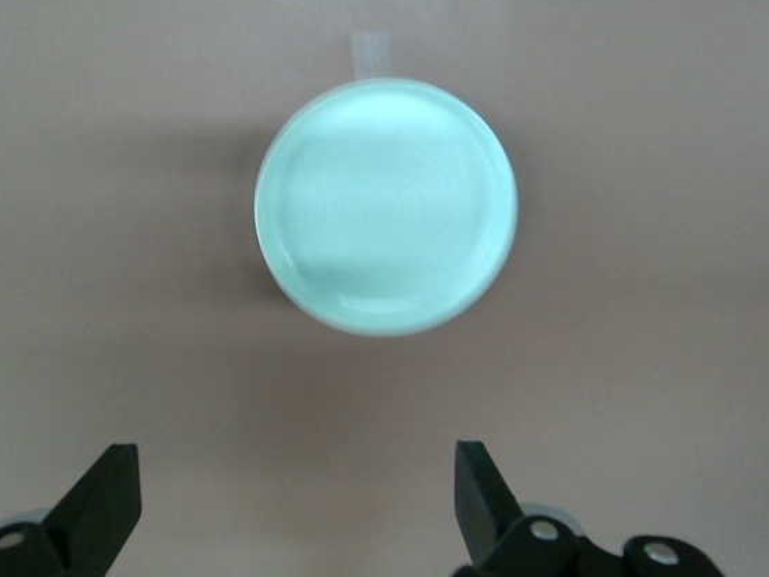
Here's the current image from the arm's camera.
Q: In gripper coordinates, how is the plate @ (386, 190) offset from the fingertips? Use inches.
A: 2.0 to the right, then 3.4 up, then 9.5 forward
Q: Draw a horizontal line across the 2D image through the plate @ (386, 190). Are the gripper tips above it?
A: no
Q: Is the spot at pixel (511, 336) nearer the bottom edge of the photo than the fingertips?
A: no
